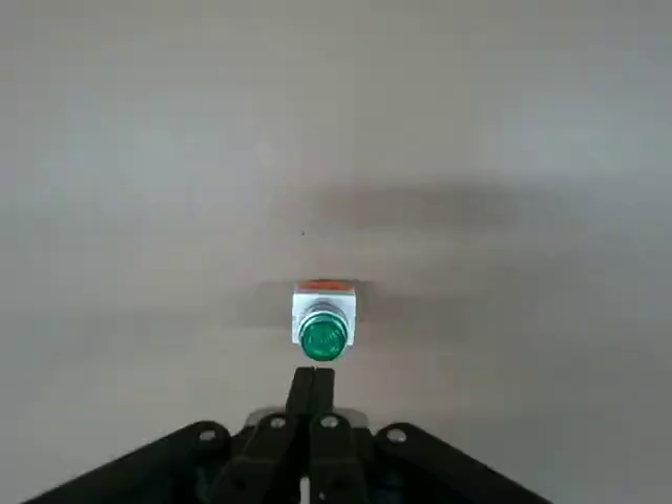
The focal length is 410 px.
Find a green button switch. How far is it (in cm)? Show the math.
Position in the image: (322, 331)
Edge pixels: (299, 336), (347, 336)
Apparent size = 347 − 299 = 48 px
Real size ≈ 2.4 cm
Depth = focal length × real size / apparent size = 410 × 2.4 / 48 = 20.5 cm
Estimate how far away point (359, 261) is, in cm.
27.4
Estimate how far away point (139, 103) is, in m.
0.252
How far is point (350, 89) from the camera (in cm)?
25.4
